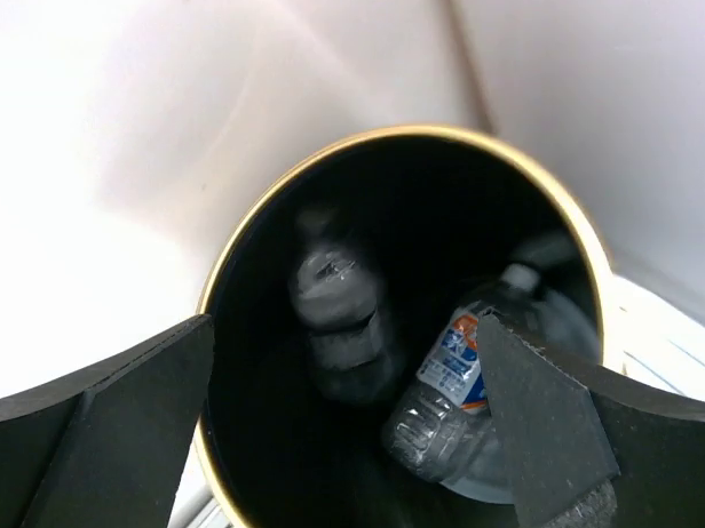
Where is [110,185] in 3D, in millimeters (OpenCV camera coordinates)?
(-136, -44, 254)

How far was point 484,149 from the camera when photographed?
21.5 cm

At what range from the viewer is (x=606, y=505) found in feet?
0.235

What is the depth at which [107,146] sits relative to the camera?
24.1cm

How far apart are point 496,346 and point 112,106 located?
0.719 feet

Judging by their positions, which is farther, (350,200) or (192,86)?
(350,200)

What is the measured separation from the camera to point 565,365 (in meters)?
0.095

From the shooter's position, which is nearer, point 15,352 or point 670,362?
point 15,352

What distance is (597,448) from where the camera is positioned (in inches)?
2.86

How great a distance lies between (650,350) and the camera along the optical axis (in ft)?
1.256

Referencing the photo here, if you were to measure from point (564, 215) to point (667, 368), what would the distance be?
0.922 feet

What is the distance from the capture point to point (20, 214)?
0.767ft

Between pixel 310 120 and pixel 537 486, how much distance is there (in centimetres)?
26.9

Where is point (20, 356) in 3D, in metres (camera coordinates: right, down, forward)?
(-0.207, 0.057, 0.282)

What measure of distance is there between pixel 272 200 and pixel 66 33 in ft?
0.414

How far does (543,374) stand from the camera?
0.312 ft

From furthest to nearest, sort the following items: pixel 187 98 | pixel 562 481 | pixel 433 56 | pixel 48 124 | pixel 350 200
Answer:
pixel 433 56 > pixel 350 200 > pixel 187 98 > pixel 48 124 > pixel 562 481

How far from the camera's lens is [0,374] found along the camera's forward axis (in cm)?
28.2

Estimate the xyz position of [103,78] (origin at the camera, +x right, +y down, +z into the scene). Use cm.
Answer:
(-12.1, -9.1, 22.0)

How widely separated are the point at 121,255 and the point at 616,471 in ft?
0.943

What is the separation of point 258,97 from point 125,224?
0.112 m

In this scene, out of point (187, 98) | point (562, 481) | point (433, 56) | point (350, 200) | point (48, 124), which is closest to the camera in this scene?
point (562, 481)
